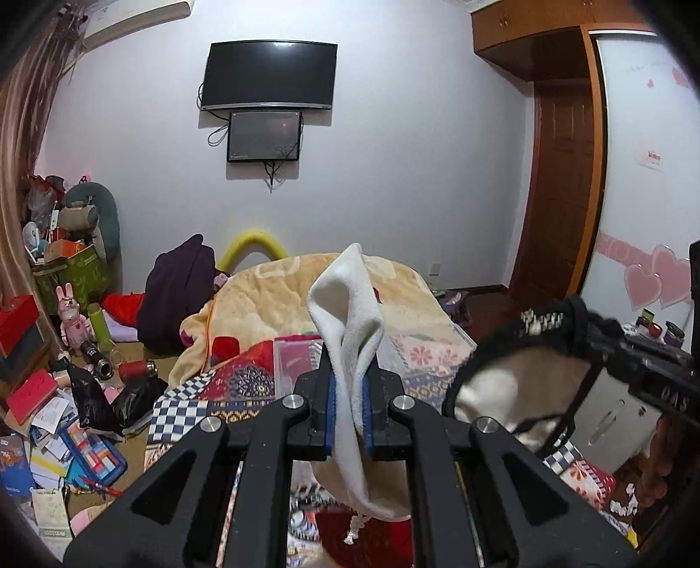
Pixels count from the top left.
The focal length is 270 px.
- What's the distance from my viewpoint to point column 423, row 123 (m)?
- 1.50 meters
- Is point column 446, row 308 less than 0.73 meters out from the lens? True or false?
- False
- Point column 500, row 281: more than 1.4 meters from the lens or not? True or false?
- True
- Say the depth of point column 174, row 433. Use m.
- 0.24 meters
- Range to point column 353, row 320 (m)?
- 0.10 meters
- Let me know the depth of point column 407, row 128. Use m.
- 1.49 meters
